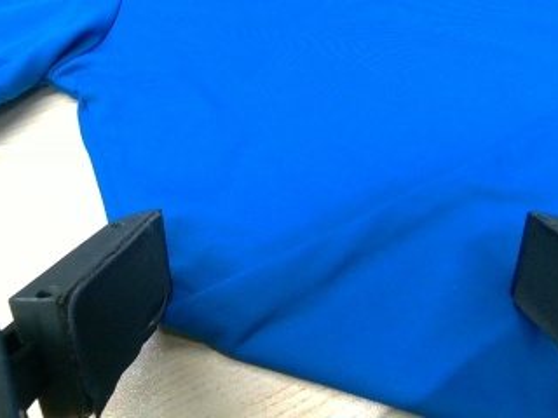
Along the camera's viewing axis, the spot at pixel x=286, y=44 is 139 mm out.
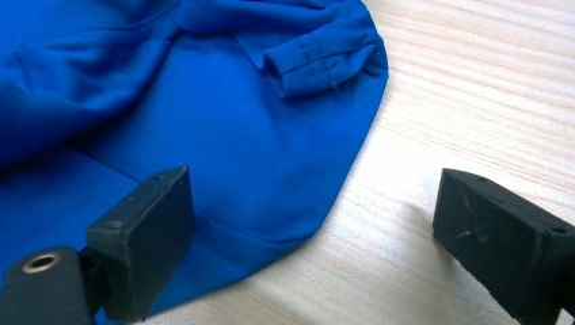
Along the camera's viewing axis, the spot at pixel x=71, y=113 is 102 mm out.
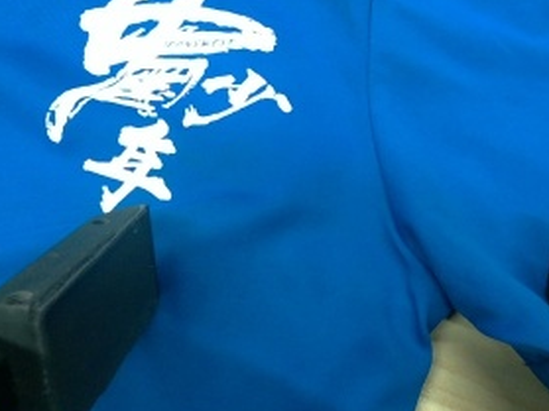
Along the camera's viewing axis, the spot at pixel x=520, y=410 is 103 mm out.
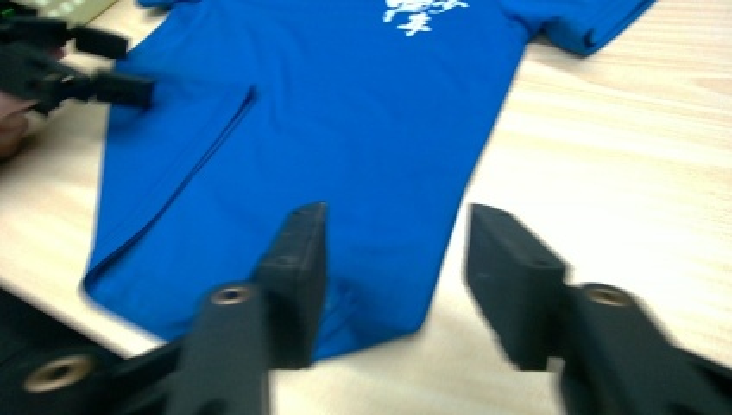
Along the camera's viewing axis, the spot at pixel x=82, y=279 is 210 mm out.
